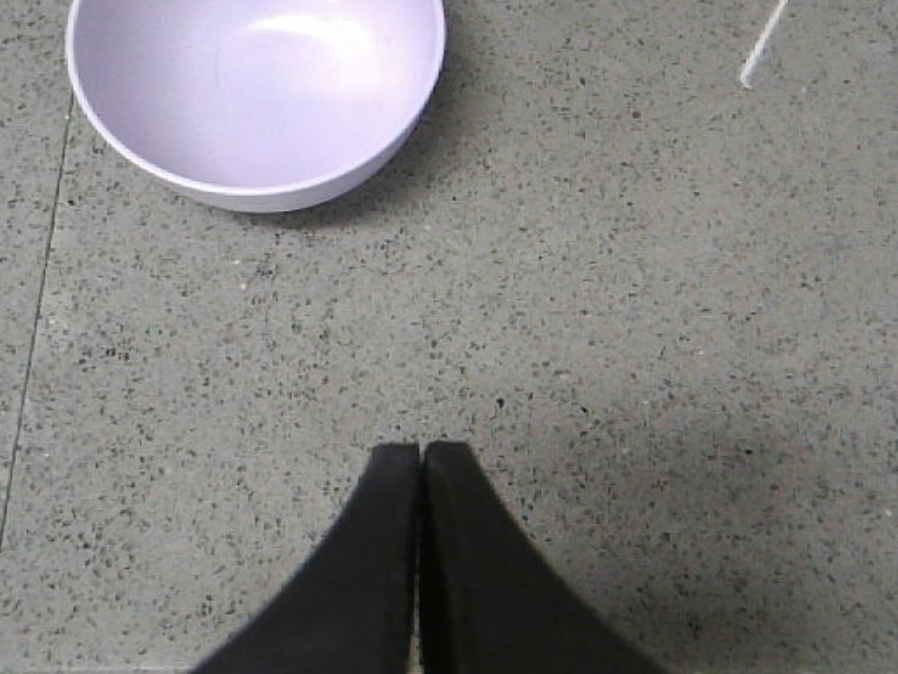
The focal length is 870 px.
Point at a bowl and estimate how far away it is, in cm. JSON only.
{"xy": [255, 39], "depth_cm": 35.8}
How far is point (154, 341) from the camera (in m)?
0.33
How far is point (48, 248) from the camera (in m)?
0.34
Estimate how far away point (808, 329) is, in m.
0.33
